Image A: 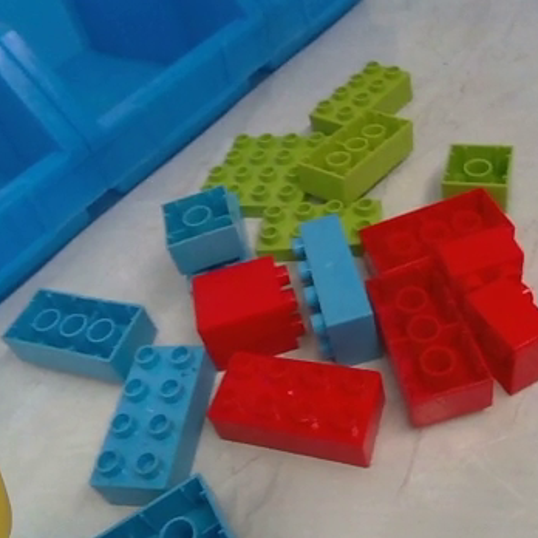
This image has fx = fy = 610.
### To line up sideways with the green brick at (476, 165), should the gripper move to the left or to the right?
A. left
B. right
B

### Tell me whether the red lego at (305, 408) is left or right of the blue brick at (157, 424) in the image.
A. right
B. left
A

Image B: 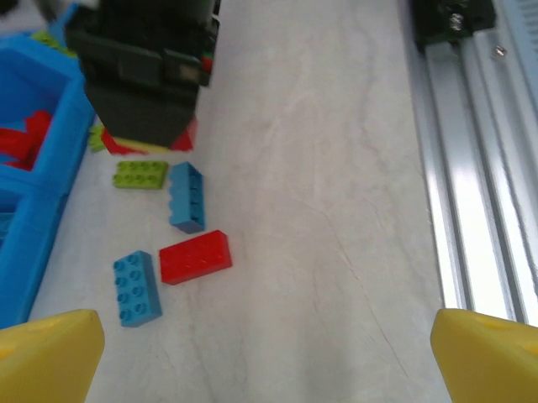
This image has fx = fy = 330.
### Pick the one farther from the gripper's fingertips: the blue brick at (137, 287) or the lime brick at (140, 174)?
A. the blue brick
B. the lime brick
B

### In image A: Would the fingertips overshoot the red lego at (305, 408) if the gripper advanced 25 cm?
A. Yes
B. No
A

